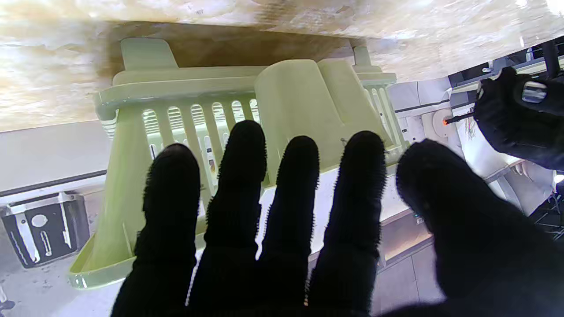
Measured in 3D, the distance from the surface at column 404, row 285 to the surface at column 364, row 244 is 90 centimeters.
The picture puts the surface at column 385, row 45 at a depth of 38 centimeters.
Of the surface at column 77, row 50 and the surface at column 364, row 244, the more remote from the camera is the surface at column 77, row 50.
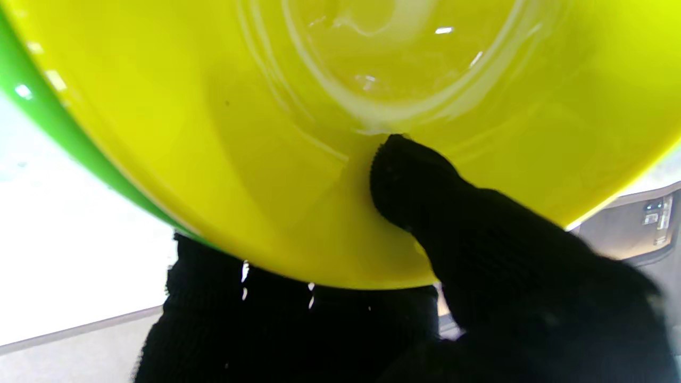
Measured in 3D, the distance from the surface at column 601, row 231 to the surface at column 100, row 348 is 75 centimeters.
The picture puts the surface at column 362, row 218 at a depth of 10 centimeters.
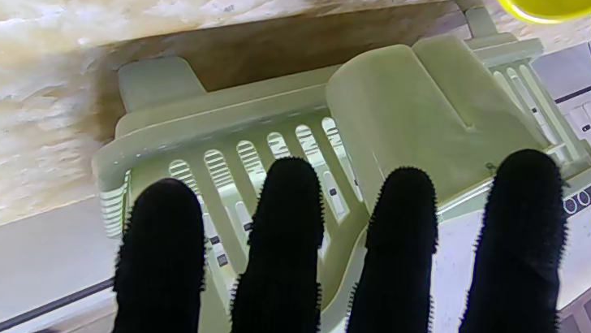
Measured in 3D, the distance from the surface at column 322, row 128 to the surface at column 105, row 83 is 14 centimeters.
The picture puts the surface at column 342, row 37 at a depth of 36 centimeters.
